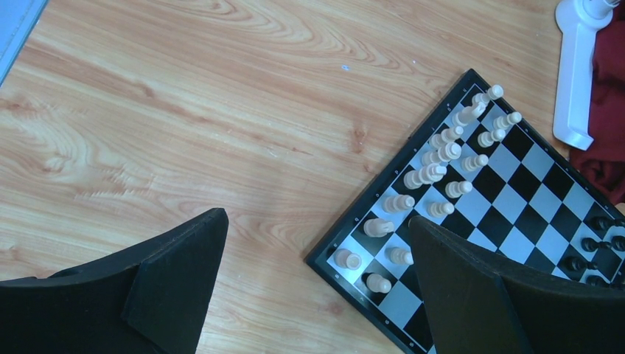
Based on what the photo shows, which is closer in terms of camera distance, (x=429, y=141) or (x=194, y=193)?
(x=194, y=193)

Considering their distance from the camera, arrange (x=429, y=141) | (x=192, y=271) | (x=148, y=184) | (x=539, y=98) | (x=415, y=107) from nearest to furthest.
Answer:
(x=192, y=271) < (x=148, y=184) < (x=429, y=141) < (x=415, y=107) < (x=539, y=98)

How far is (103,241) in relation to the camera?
27.2 cm

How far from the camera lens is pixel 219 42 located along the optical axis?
0.320 metres

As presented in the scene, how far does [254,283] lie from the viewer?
290 millimetres

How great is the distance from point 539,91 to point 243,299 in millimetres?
416

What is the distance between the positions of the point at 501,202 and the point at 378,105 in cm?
16.5

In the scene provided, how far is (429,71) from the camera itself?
14.23 inches

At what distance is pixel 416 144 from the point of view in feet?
1.067

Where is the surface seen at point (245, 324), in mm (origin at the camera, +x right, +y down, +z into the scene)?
(-65, 129, 283)

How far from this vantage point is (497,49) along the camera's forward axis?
38.5 cm

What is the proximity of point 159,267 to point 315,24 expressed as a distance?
323 mm

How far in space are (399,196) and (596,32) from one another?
0.359 metres

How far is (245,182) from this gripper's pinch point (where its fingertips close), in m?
0.169

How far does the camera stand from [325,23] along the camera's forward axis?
0.346m

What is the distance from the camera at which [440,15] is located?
1.235ft

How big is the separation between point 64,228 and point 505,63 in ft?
1.627

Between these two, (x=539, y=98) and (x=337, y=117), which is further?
(x=539, y=98)

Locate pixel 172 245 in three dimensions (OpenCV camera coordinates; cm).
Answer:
(-4.5, 2.0, 9.8)

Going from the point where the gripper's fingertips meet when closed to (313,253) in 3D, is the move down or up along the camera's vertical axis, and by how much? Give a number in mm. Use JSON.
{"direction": "down", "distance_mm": 48}

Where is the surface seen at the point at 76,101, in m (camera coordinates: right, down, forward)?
(-0.220, -0.072, 0.285)

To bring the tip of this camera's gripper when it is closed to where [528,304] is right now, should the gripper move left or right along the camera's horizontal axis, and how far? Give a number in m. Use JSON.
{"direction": "right", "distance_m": 0.044}

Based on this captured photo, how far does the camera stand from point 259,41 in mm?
328

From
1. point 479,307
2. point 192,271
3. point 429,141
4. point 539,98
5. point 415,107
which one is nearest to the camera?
point 479,307

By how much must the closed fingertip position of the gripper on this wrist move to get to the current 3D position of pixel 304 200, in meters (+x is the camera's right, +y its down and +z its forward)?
(-0.012, 0.002, 0.161)

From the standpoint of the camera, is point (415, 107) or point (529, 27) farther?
point (529, 27)

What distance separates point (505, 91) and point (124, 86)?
1.357ft
